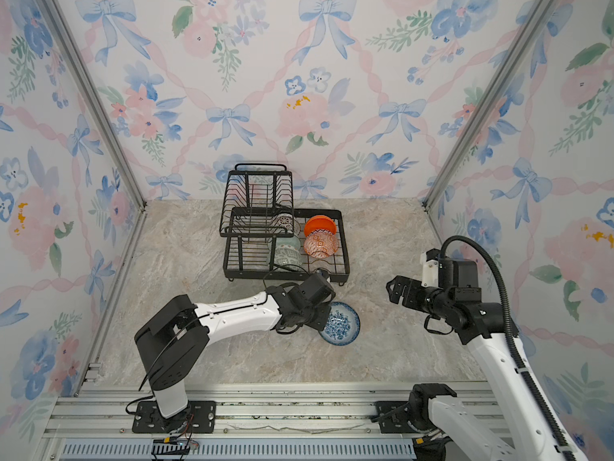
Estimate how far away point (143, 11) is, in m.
0.769
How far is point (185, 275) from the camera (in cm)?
101.8
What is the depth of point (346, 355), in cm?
85.7
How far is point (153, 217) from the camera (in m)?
1.184
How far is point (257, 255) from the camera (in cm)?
106.5
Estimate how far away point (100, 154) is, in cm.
98.3
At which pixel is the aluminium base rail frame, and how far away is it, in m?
(254, 421), 0.754 m
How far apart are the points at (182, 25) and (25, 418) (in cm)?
101.9
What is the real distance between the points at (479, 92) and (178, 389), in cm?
115.1
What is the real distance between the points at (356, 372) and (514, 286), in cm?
49.8
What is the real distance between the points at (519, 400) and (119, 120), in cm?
118.0
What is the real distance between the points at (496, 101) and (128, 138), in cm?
117.6
